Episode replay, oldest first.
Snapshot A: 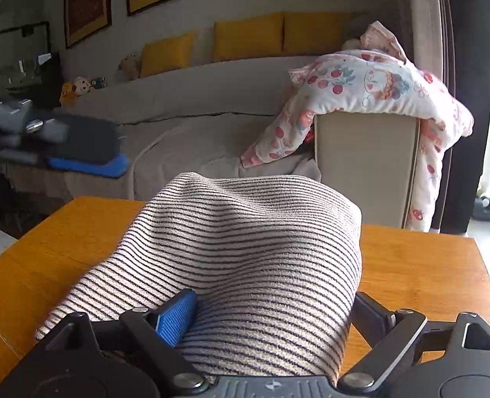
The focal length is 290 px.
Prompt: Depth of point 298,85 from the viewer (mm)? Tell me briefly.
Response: 644 mm.

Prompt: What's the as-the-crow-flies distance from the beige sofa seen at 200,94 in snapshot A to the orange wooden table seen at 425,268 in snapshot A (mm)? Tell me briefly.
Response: 1459 mm

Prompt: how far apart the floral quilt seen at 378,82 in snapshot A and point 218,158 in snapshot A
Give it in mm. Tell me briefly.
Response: Around 484 mm.

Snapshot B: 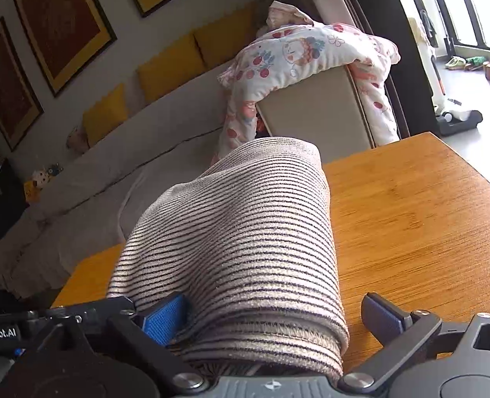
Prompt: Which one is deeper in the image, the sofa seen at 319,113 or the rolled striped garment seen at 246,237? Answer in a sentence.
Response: The sofa lies farther out.

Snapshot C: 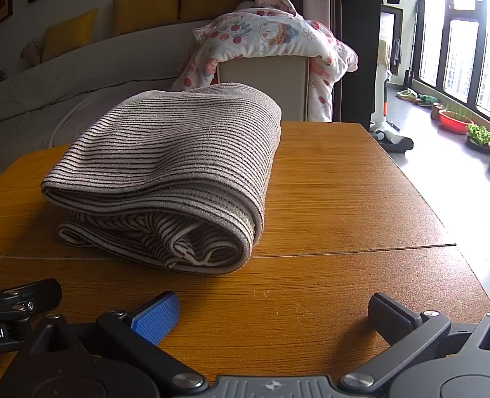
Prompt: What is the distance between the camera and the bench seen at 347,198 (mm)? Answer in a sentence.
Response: The camera is 235 mm from the bench seen at 347,198.

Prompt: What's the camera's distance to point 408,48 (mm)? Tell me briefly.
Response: 2990 mm, roughly.

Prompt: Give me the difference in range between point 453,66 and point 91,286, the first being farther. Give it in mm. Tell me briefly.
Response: About 2093 mm.

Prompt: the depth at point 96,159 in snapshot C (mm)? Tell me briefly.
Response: Close to 188 mm.

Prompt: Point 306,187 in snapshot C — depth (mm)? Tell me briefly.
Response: Roughly 252 mm from the viewpoint.

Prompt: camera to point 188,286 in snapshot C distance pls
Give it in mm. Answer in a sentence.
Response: The camera is 167 mm from point 188,286 in snapshot C.

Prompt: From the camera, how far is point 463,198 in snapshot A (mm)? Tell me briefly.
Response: Approximately 970 mm.

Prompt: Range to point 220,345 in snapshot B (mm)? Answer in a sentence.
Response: The depth is 94 mm.

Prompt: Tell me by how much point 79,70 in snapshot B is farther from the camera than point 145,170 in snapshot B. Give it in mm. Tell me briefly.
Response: About 382 mm.

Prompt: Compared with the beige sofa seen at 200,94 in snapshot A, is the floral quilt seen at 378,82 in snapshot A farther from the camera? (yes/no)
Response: no

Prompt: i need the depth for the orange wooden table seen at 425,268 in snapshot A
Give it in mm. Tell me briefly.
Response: About 214 mm from the camera.

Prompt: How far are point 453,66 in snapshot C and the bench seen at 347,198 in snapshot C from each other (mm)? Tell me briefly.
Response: 3271 mm

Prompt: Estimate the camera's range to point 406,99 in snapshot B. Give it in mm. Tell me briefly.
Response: About 1002 mm from the camera.

